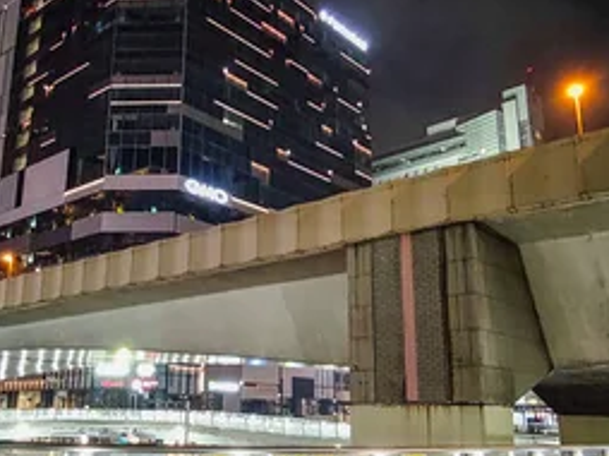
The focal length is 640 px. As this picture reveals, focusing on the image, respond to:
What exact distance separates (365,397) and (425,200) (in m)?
5.56

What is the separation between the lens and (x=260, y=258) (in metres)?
21.3

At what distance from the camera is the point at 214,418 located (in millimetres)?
46910

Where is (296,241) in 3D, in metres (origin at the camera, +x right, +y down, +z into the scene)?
(-0.38, 0.48, 20.54)

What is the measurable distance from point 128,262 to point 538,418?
70.9 metres

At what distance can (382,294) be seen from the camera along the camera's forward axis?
18.3 metres

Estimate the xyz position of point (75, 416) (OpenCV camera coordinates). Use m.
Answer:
(-18.09, 14.86, 48.46)

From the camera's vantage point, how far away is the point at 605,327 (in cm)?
1891

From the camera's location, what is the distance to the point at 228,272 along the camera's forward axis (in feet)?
74.3

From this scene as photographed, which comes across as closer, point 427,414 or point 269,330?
point 427,414

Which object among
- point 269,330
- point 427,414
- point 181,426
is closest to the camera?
point 427,414

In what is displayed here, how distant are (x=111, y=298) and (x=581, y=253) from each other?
1815cm

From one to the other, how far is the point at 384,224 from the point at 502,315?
12.9 ft

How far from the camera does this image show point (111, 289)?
1006 inches

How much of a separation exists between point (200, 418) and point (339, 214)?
105 feet

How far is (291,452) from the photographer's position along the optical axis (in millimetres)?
9924

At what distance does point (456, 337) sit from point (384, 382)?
222cm

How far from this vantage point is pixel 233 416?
153ft

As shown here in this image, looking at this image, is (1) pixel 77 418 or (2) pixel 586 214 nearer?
(2) pixel 586 214

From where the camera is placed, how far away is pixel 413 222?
18.2 m

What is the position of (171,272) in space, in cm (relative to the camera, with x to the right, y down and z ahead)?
(-510, 173, 2377)

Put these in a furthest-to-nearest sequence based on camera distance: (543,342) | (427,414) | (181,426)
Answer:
(181,426), (543,342), (427,414)

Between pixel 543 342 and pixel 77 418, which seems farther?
pixel 77 418
